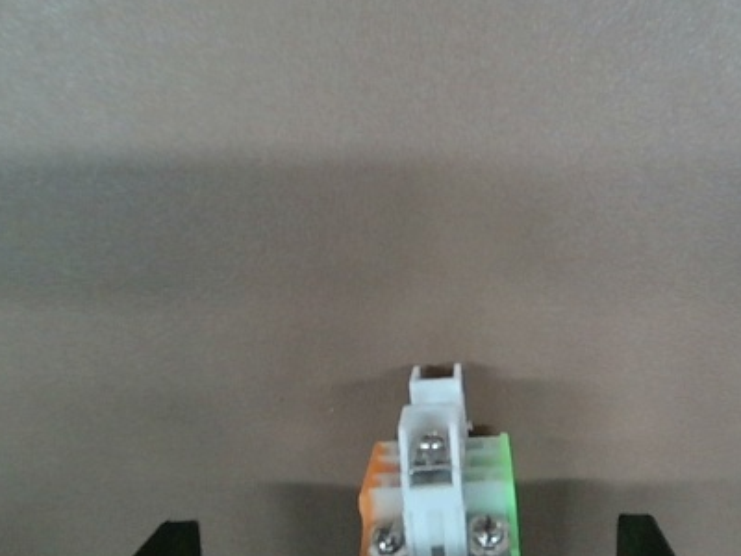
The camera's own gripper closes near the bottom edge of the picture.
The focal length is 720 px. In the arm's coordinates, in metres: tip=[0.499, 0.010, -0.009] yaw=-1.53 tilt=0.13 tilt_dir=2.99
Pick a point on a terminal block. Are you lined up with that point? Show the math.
Terminal block: at (441, 553)
Spot straight below the gripper: (413, 535)
Offset right in the image ≈ 0.009 m
Offset up in the image ≈ 0.016 m (measured in the arm's xy plane; from this camera angle, the point appears below the landing spot)
Image right, in the arm's axes = (cos(yaw), sin(yaw)) = (cos(-1.53), sin(-1.53)) = (0.041, -0.999)
Image up, in the arm's axes = (-sin(yaw), cos(yaw)) = (0.999, 0.041)
Move = offset right * image right + offset up * image up = 0.009 * (0.041, -0.999) + 0.016 * (0.999, 0.041) = (0.016, -0.008) m
Target = tip + move = (0.499, 0.010) + (0.016, -0.008) = (0.515, 0.002) m
Distance to move = sqrt(0.016^2 + (-0.008)^2) = 0.018 m
Lined up (within 0.02 m)? 0.018 < 0.02, so yes
